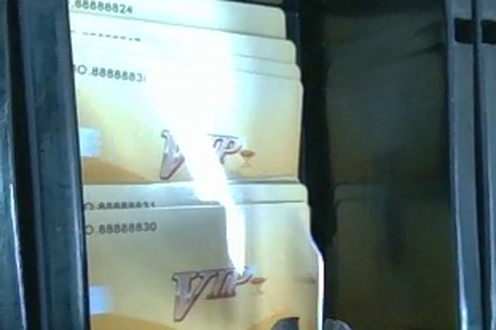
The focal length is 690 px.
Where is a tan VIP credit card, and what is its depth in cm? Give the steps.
Pixel: (177, 120)
Edge pixels: (187, 62), (187, 179)
Apparent size = 179 - 62 = 117 px
Actual size ≈ 3.8 cm
Distance from the camera = focal length * actual size / apparent size = 690 * 3.8 / 117 = 22.4 cm
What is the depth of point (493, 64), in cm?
19.7
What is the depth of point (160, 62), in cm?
21.8
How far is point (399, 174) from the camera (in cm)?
21.2
